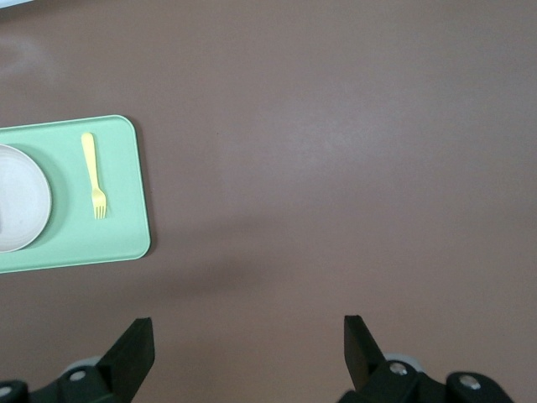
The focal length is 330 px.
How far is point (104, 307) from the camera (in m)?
0.62
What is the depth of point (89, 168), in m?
0.59
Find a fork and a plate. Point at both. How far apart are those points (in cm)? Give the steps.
Fork: pixel (93, 175), depth ≈ 59.4 cm
Plate: pixel (21, 201), depth ≈ 59.5 cm
Difference in the image plane ≈ 14.4 cm
Depth difference = 59.5 - 59.4 = 0.1 cm
Straight-line distance = √(difference in the image plane² + depth difference²) = √(14.4² + 0.1²) = 14.4 cm
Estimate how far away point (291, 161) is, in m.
0.59
